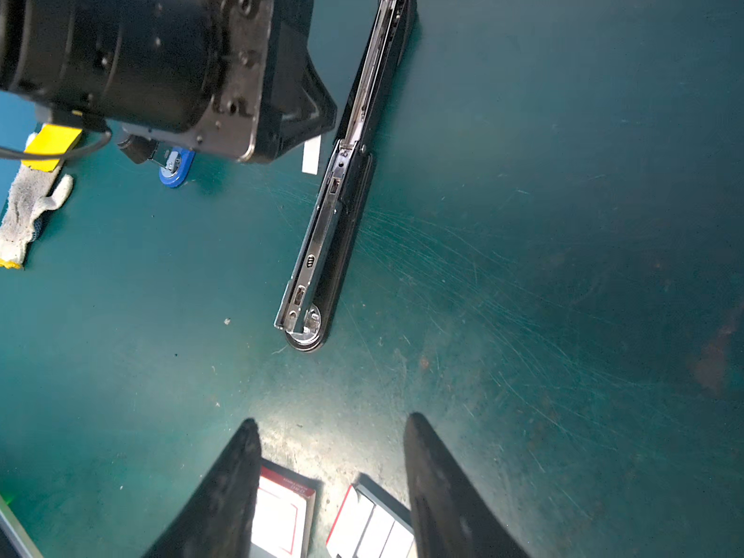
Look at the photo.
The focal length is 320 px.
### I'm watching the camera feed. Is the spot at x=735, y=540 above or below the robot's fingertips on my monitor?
In the 2D image, the spot at x=735, y=540 is below the robot's fingertips.

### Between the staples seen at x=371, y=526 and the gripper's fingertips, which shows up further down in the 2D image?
The staples seen at x=371, y=526 is further down in the 2D image.

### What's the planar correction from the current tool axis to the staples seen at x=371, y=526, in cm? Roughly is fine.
Move 3 cm right and 14 cm down.

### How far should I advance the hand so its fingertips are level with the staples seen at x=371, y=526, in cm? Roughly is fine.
4 cm from the fingertips.

